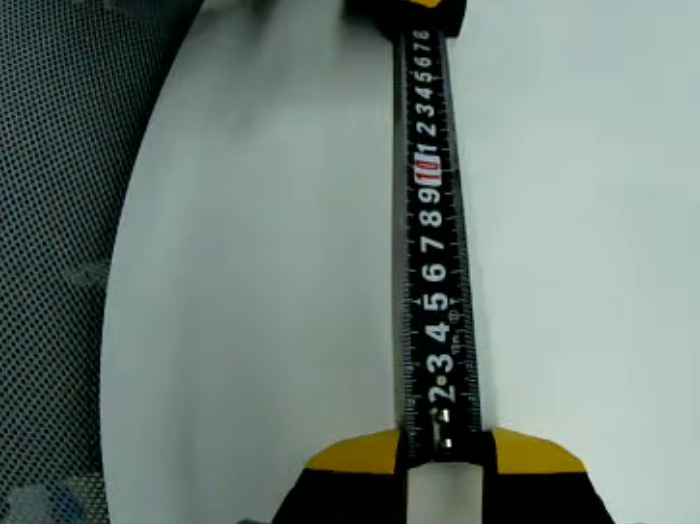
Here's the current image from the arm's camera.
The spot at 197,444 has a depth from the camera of 0.15 m.
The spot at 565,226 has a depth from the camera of 0.13 m.
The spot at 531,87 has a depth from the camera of 0.15 m.
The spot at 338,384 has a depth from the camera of 0.14 m.
